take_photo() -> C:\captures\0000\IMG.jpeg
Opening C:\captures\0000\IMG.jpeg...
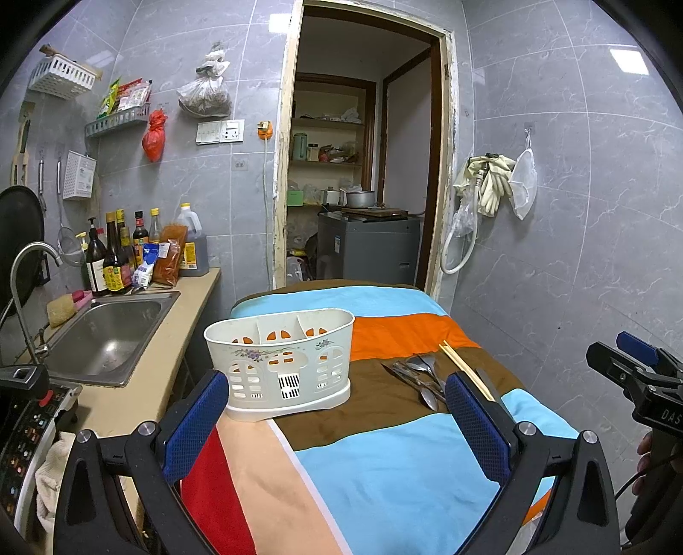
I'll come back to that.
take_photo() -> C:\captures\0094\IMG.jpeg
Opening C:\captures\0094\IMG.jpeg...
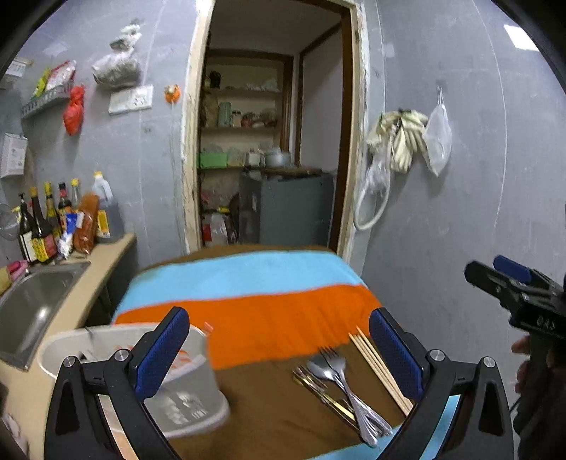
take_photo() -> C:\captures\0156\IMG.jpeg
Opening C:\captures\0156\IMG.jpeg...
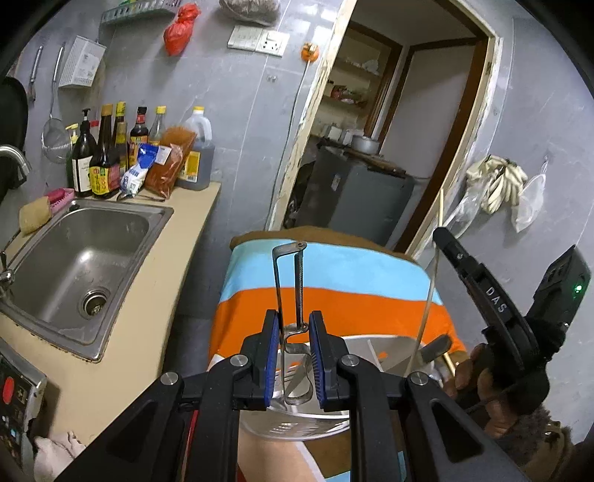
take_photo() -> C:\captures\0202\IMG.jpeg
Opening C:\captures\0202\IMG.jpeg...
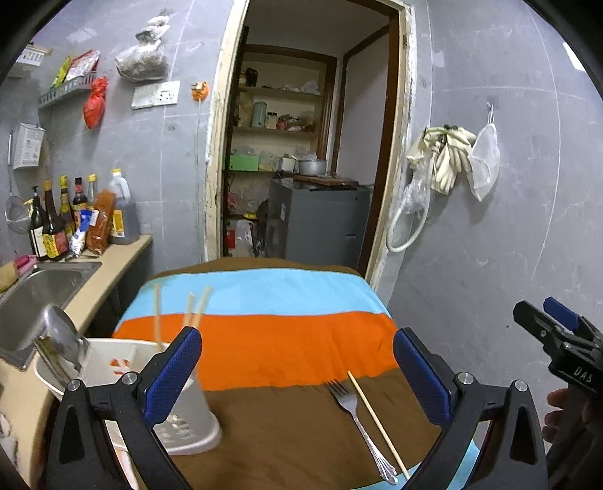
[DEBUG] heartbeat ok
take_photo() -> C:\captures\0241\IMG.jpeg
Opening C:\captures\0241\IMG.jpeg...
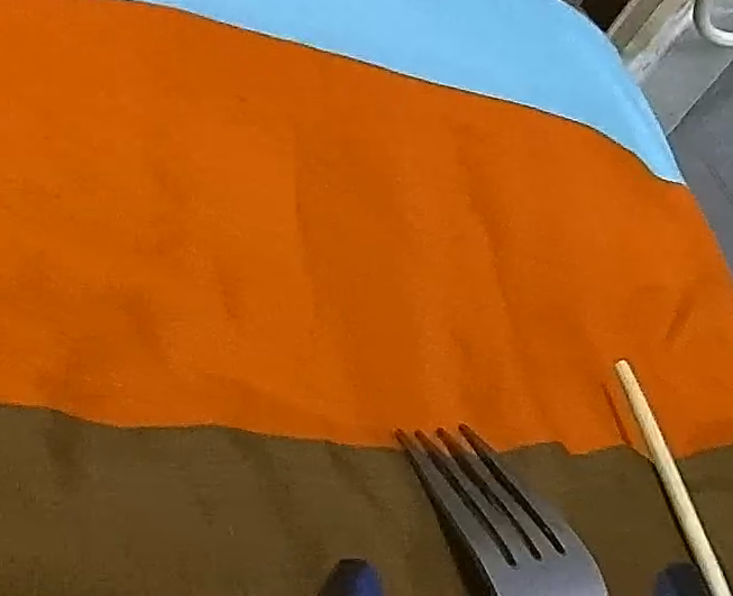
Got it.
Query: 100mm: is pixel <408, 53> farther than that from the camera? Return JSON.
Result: {"estimate": true}
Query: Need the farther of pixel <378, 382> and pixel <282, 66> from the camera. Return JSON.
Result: {"estimate": "pixel <282, 66>"}
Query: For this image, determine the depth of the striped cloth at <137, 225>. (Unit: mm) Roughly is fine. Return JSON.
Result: {"estimate_mm": 157}
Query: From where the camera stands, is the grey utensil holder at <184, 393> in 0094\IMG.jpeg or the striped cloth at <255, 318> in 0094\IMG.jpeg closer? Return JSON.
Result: {"estimate": "grey utensil holder"}
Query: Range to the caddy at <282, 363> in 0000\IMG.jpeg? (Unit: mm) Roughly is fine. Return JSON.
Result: {"estimate_mm": 292}
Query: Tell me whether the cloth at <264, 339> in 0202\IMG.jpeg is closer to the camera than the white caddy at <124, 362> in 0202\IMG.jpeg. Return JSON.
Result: {"estimate": false}
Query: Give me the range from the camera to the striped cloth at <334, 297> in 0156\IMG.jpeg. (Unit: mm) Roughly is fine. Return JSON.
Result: {"estimate_mm": 411}
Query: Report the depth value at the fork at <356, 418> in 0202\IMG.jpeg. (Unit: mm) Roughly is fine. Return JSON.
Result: {"estimate_mm": 237}
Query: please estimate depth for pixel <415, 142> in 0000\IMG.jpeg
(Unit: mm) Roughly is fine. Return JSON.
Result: {"estimate_mm": 1443}
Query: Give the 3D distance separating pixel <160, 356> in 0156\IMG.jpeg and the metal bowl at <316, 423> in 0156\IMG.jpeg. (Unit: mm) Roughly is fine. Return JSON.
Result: {"estimate_mm": 212}
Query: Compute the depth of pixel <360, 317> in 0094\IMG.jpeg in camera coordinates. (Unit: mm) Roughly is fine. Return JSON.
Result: {"estimate_mm": 377}
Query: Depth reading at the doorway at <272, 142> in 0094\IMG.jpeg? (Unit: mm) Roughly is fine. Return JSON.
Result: {"estimate_mm": 2015}
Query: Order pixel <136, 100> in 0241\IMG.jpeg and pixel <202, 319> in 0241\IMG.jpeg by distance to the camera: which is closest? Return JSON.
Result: {"estimate": "pixel <202, 319> in 0241\\IMG.jpeg"}
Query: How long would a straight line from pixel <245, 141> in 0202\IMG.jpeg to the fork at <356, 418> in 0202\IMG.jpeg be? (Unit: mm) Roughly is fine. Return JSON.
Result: {"estimate_mm": 2101}
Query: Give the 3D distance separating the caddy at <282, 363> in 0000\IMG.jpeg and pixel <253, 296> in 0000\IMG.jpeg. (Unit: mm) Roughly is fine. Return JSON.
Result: {"estimate_mm": 440}
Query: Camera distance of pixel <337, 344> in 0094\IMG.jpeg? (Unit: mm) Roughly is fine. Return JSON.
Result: {"estimate_mm": 313}
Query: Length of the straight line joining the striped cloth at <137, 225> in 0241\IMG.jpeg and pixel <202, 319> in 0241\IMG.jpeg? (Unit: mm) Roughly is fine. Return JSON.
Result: {"estimate_mm": 30}
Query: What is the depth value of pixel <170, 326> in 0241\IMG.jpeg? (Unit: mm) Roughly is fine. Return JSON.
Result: {"estimate_mm": 145}
